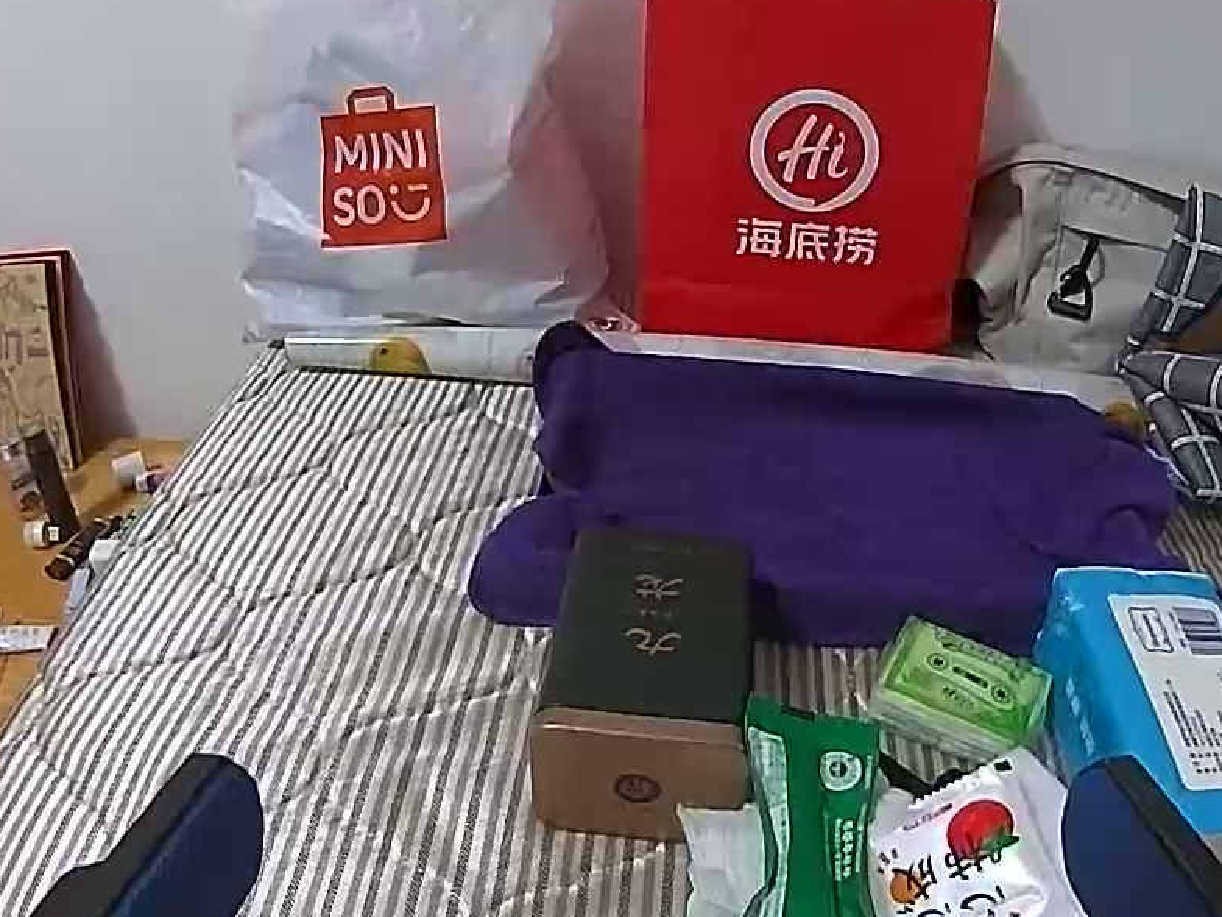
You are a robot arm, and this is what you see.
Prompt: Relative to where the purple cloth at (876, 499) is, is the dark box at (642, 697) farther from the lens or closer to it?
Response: closer

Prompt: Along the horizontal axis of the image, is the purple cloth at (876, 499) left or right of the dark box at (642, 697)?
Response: right

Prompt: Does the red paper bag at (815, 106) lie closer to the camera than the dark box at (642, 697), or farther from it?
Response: farther

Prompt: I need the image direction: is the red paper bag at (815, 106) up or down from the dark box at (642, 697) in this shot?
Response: up

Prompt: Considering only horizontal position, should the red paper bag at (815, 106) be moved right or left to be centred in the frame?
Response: left

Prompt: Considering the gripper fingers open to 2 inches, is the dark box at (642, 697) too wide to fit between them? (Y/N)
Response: Y

